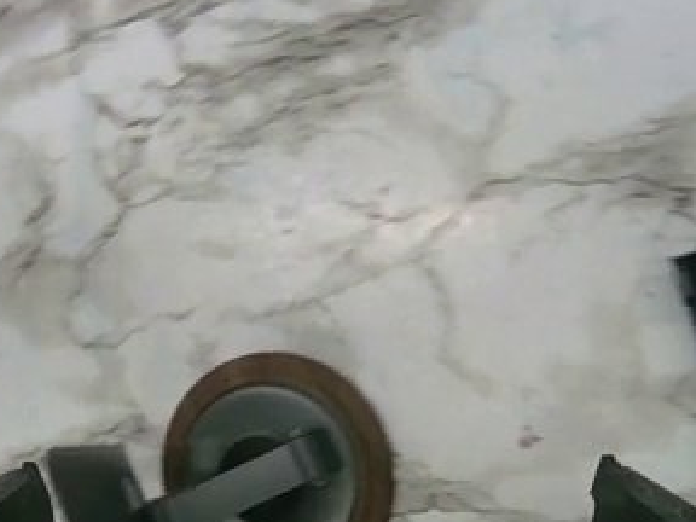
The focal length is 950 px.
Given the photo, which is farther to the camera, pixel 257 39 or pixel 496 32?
pixel 257 39

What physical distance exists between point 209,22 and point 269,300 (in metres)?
0.110

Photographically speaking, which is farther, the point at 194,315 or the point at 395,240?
the point at 194,315

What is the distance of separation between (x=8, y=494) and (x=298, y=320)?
231mm

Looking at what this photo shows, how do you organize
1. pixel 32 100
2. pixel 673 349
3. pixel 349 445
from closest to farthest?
pixel 673 349 → pixel 349 445 → pixel 32 100

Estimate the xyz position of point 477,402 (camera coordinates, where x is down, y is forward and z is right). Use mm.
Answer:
(51, 337, 46)

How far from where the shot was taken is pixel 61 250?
39.4 cm

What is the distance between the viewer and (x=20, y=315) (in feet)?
1.309

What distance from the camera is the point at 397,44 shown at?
0.354 m

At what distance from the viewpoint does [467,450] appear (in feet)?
1.106

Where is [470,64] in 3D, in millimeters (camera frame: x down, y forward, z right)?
(-69, 345, 43)

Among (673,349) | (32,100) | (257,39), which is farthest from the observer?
(32,100)

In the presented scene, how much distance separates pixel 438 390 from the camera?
13.46 inches

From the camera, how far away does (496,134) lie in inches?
13.42

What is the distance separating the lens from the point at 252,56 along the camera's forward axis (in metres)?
0.372

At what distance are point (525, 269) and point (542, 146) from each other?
0.141 feet

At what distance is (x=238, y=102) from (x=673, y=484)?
0.696 feet

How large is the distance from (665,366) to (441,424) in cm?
8.1

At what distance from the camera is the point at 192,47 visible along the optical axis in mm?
380

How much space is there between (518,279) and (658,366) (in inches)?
2.22

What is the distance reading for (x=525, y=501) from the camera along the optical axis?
1.082 ft

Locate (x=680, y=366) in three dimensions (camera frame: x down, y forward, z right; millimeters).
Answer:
(36, 317, 112)

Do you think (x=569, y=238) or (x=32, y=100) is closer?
(x=569, y=238)
